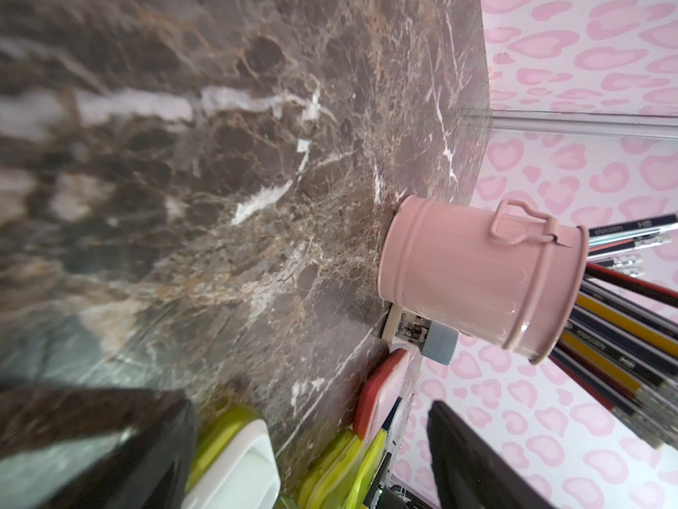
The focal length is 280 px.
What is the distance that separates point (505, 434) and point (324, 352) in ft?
2.783

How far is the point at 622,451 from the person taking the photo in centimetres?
70.0

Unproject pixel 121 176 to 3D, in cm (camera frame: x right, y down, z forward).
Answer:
(-4.7, -1.6, 5.6)

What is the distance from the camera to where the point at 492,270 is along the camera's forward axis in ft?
0.640

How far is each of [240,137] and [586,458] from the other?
1.004m

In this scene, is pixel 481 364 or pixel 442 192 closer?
pixel 442 192

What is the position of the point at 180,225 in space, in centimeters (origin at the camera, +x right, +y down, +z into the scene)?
(-4.2, -0.7, 7.2)

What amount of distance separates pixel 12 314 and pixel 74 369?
0.018 metres

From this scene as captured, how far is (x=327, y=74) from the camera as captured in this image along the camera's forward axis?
0.108 meters

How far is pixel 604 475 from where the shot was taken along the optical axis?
0.719m

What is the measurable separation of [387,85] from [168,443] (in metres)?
0.171

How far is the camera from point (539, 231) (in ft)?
0.638

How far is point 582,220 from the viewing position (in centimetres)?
68.2

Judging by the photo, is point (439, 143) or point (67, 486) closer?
point (67, 486)

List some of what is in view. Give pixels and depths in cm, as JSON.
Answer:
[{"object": "grey-blue stapler", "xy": [437, 342], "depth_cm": 28.0}]

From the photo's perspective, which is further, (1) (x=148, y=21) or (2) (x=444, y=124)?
(2) (x=444, y=124)

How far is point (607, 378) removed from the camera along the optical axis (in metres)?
0.168

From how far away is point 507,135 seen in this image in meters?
0.719
